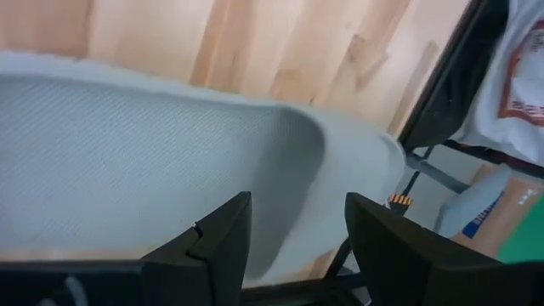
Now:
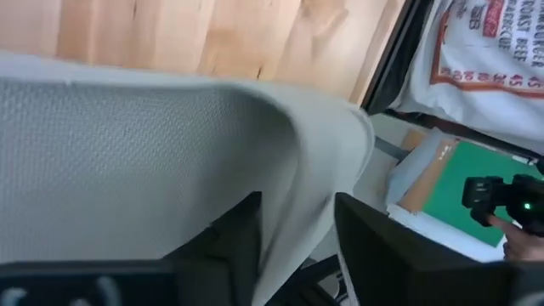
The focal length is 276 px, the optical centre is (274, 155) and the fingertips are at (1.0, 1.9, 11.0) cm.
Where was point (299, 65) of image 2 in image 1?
[344, 97]
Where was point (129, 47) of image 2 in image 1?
[227, 83]
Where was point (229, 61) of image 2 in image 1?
[290, 91]
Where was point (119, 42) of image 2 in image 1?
[222, 80]
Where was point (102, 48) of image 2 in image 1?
[212, 83]
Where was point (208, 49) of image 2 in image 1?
[276, 83]
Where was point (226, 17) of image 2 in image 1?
[291, 61]
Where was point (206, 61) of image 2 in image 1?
[274, 91]
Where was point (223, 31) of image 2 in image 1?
[289, 71]
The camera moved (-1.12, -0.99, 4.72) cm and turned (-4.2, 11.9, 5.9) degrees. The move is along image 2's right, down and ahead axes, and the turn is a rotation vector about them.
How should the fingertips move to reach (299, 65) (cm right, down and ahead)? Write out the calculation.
Match in image 1: (344, 97)
Lens distortion: small
Corrected for the turn = (344, 97) rotated by (4.2, -11.9, -5.9) degrees = (279, 73)
Disparity in x = 279 - 299 = -20 px
Pixels from centre = 279 - 274 = 5 px
Depth = (focal length * move right - pixels from centre * move ahead) / disparity = (276 * (-1.12) - 5 * 4.72) / (-20) = (-309.12 - 23.6) / (-20) = -332.72 / (-20) = 16.6 cm
Right of the camera = (x - centre x) * depth / focal length = (299 - 274) * 16.6 / 276 = 1.5 cm
Down from the camera = (y - centre y) * depth / focal length = (65 - 155) * 16.6 / 276 = -5.4 cm
Offset = (right, down, depth) - fingertips = (1.5, -5.4, 16.6) - (1.0, 1.9, 11.0) = (0.5, -7.3, 5.6) cm
Is that point where the fingertips would close? no
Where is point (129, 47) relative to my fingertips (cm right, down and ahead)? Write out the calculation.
Match in image 1: (227, 83)
Lens distortion: small
Corrected for the turn = (227, 83) rotated by (4.2, -11.9, -5.9) degrees = (154, 64)
Disparity in x = 154 - 129 = 25 px
Pixels from centre = 154 - 274 = -120 px
Depth = (focal length * move right - pixels from centre * move ahead) / disparity = (276 * (-1.12) - (-120) * 4.72) / 25 = (-309.12 - (-566.4)) / 25 = 257.28 / 25 = 10.3 cm
Right of the camera = (x - centre x) * depth / focal length = (129 - 274) * 10.3 / 276 = -5.4 cm
Down from the camera = (y - centre y) * depth / focal length = (47 - 155) * 10.3 / 276 = -4.0 cm
Offset = (right, down, depth) - fingertips = (-5.4, -4.0, 10.3) - (1.0, 1.9, 11.0) = (-6.4, -5.9, -0.7) cm
Is that point where the fingertips would close? no
